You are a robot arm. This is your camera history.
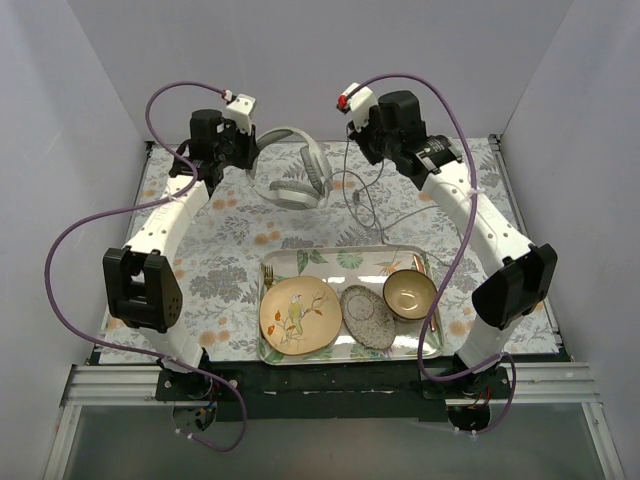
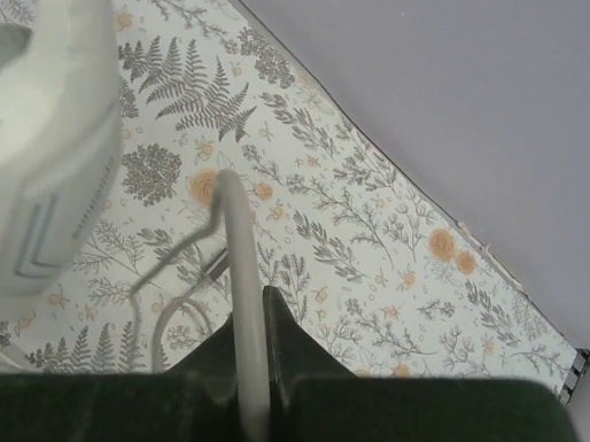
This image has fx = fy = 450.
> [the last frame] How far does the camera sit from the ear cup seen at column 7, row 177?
14.0 cm
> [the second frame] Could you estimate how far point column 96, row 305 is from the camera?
39.1 cm
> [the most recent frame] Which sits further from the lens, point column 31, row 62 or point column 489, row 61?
Point column 489, row 61
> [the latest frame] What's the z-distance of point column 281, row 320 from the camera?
10.8 cm
